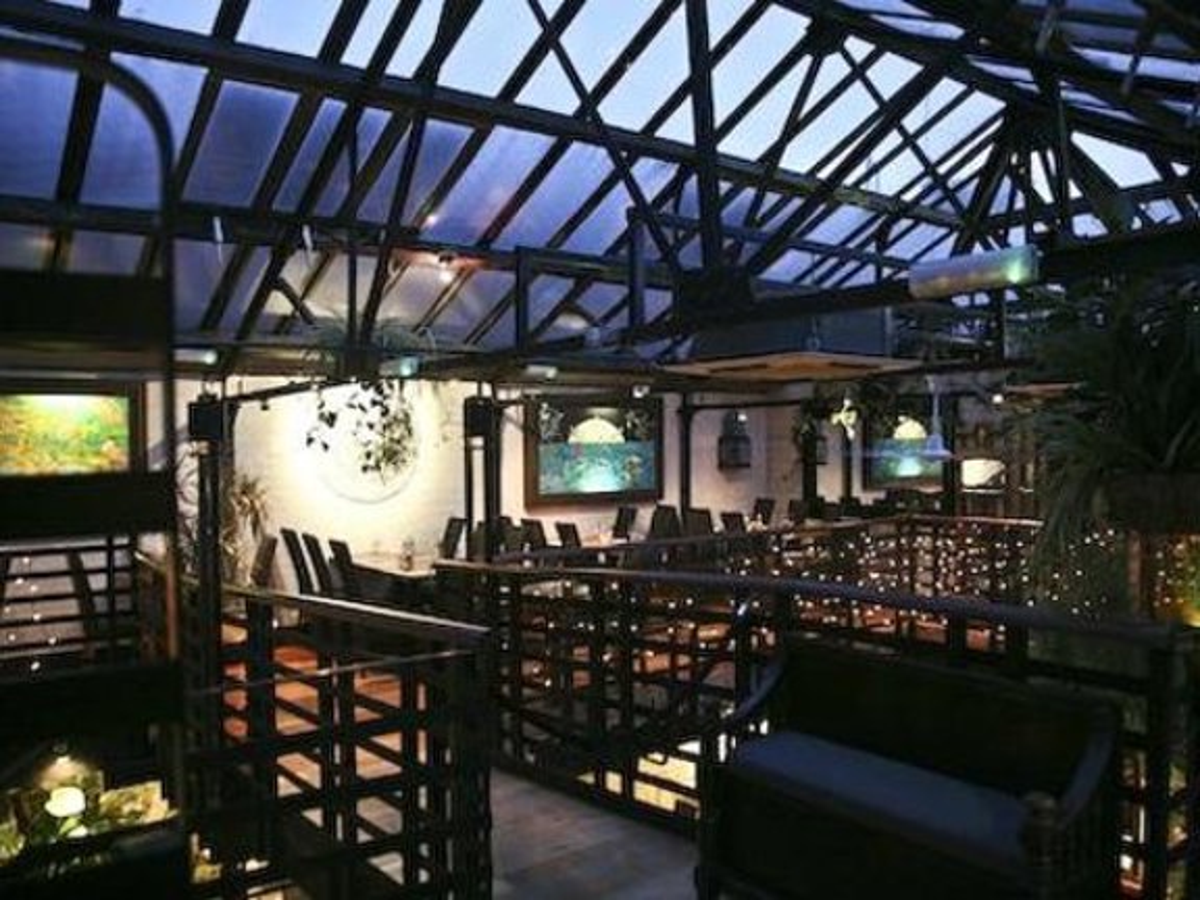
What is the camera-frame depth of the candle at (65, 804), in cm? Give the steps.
Edges: (44, 802), (86, 802)
True span across the view ≈ 14.7 cm
Apparent span = 86 - 44 = 42 px
Focal length ≈ 1030 px
Distance = focal length · true span / apparent span = 1030 · 14.7 / 42 = 360.5 cm
